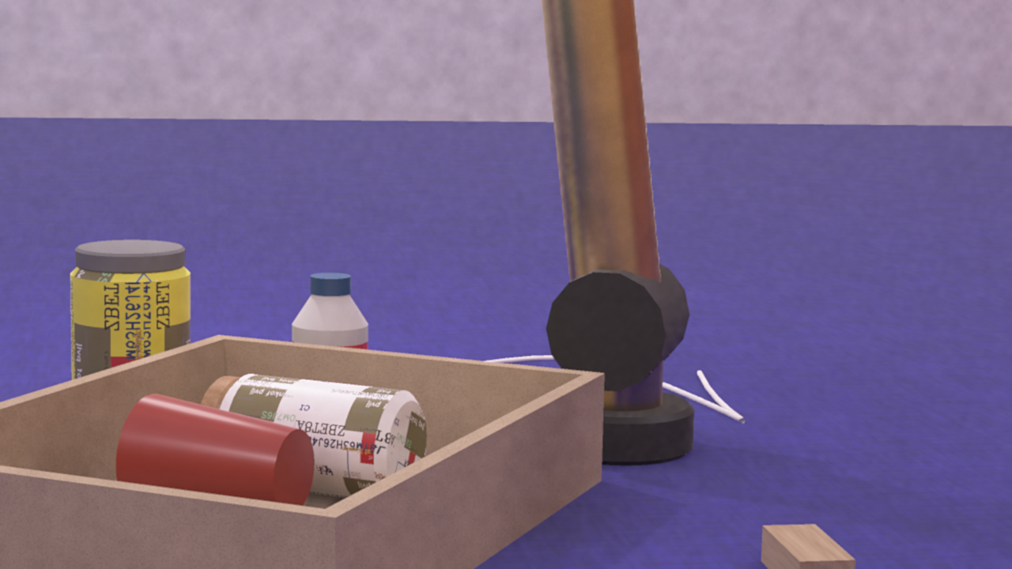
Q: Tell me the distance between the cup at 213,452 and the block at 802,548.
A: ~35 centimetres
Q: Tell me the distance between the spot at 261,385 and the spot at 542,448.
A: ~19 centimetres
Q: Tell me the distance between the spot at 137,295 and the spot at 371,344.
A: ~43 centimetres
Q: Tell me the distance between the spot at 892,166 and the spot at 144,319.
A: ~261 centimetres
